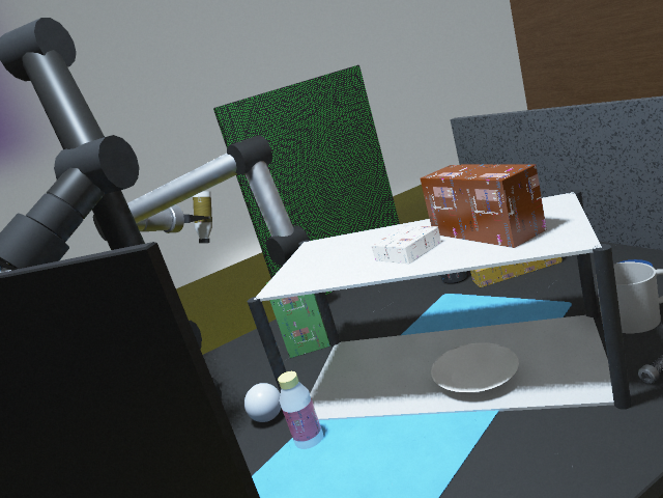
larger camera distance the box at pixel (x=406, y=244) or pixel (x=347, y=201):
pixel (x=347, y=201)
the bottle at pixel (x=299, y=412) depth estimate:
824 millimeters
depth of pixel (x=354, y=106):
2460 millimeters
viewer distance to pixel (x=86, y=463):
301 millimeters
